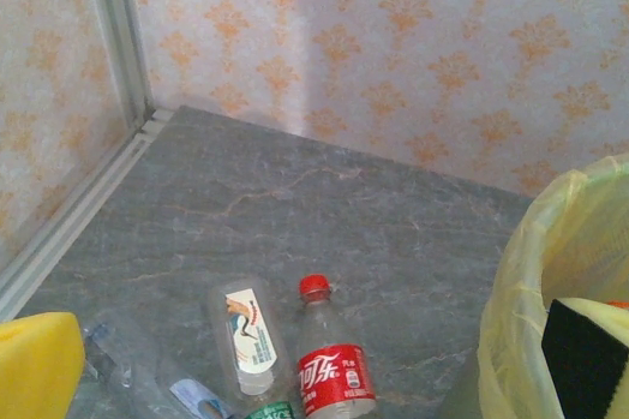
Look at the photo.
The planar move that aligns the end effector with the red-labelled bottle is 2.2 centimeters to the right and 27.1 centimeters down.
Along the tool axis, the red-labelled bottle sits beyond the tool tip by 19.6 centimeters.
